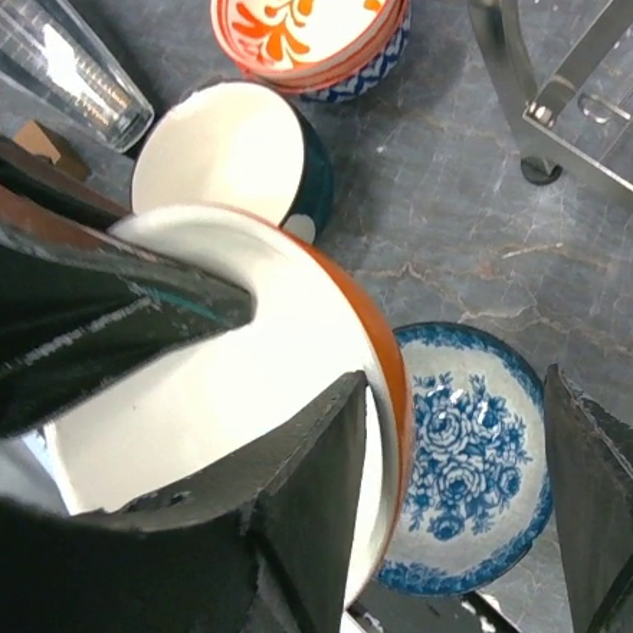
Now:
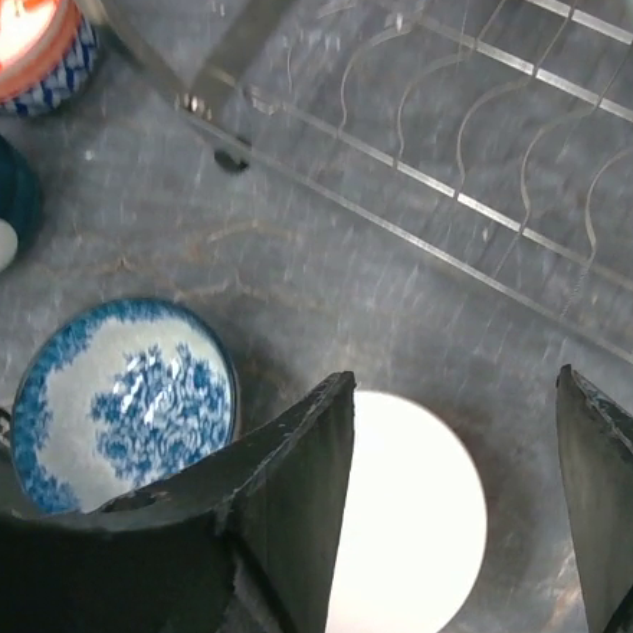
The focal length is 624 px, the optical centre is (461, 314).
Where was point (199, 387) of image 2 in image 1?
[488, 425]
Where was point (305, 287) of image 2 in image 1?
[614, 326]
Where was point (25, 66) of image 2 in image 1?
[351, 54]
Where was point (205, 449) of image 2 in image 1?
[490, 495]
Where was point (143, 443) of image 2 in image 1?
[421, 474]
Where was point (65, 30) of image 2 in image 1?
[392, 18]
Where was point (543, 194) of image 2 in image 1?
out of view
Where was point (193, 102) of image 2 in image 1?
[539, 110]
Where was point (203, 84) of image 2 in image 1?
[550, 89]
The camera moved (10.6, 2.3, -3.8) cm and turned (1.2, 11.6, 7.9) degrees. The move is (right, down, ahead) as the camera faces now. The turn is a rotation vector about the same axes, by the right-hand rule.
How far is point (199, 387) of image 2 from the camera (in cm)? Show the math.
In image 1: (488, 425)
Lens distortion: small
Corrected for the turn = (488, 425) rotated by (-1.2, -11.6, -7.9) degrees = (377, 444)
Parallax in x = 377 − 199 = 178 px
Pixels from centre = 377 − 461 = -84 px
Depth = (focal length × move right − pixels from centre × move ahead) ÷ parallax = (624 × 10.6 − (-84) × (-3.8)) ÷ 178 = (6614.4 − 319.2) ÷ 178 = 6295.2 ÷ 178 = 35.4 cm
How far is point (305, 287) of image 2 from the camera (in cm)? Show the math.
In image 1: (614, 326)
Lens distortion: small
Corrected for the turn = (614, 326) rotated by (-1.2, -11.6, -7.9) degrees = (486, 327)
Parallax in x = 486 − 305 = 181 px
Pixels from centre = 486 − 461 = 25 px
Depth = (focal length × move right − pixels from centre × move ahead) ÷ parallax = (624 × 10.6 − 25 × (-3.8)) ÷ 181 = (6614.4 − (-95)) ÷ 181 = 6709.4 ÷ 181 = 37.1 cm
